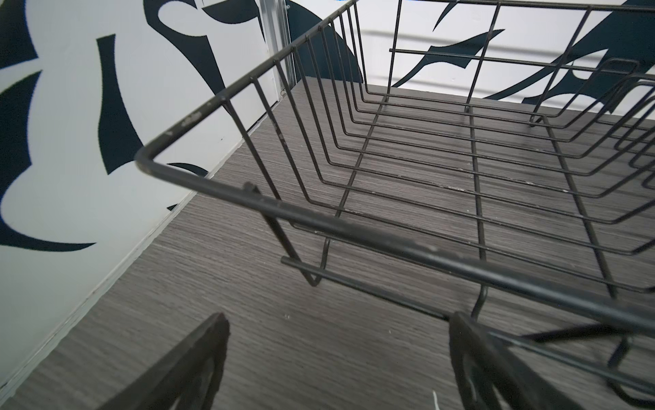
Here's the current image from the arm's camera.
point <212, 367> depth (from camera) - 9 centimeters
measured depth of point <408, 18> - 34 centimeters
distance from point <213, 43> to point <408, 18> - 28 centimeters
